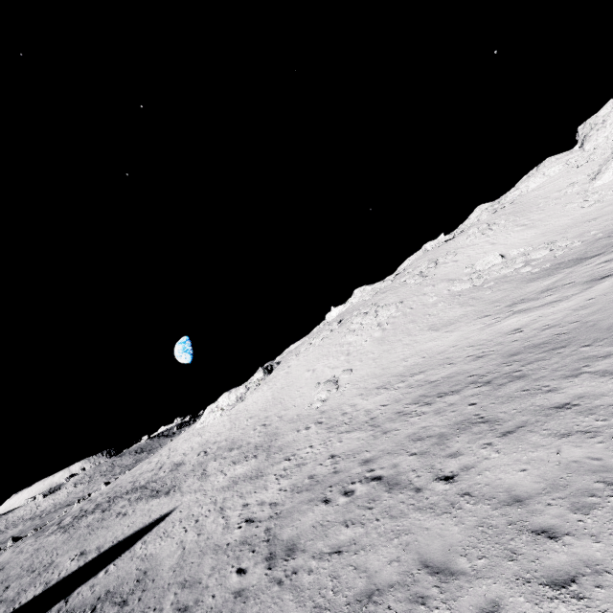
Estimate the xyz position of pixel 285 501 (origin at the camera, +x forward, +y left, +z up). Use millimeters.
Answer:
(14305, 961, -9097)

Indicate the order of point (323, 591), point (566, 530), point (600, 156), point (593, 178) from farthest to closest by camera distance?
point (600, 156), point (593, 178), point (323, 591), point (566, 530)

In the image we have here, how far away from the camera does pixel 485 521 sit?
7191 millimetres

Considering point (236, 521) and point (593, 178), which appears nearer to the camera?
point (236, 521)

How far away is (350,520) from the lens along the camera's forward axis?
10.1 metres

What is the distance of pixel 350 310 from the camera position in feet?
161

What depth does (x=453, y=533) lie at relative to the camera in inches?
290

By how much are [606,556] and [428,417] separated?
28.8 feet

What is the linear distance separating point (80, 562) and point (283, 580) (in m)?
19.7

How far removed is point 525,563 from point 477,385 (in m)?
9.11

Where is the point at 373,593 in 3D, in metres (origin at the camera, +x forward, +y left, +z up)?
(7.04, -1.53, -6.59)

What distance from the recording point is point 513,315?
65.5ft

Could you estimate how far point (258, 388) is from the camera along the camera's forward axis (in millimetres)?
44812

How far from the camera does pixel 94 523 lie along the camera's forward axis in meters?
26.8

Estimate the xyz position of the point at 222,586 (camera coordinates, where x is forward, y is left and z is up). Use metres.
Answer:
(10.60, 2.90, -9.69)

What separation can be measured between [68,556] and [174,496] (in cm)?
767

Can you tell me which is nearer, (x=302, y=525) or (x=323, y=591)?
(x=323, y=591)

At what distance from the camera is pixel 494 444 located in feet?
31.4

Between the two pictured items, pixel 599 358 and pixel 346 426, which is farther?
pixel 346 426

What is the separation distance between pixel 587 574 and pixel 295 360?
3922 cm

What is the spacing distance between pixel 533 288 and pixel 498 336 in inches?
304

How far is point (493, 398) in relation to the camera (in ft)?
39.8

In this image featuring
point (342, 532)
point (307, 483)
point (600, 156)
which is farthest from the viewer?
point (600, 156)
